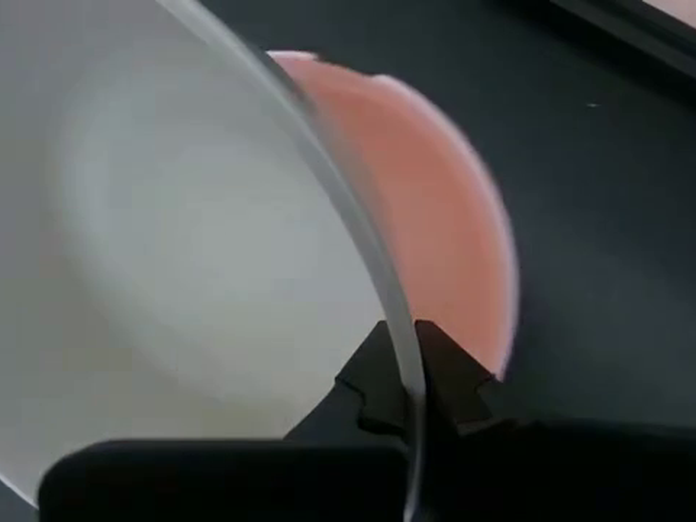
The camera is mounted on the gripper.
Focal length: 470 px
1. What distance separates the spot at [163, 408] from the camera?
15.3cm
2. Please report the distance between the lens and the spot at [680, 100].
21.8cm
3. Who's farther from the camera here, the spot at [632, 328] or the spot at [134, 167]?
The spot at [632, 328]
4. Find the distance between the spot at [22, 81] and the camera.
12.4cm
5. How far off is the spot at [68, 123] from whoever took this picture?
13.1cm
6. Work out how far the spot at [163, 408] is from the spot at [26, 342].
4.9cm
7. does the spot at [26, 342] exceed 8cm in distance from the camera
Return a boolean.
True
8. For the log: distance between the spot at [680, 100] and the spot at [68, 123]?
25.1cm
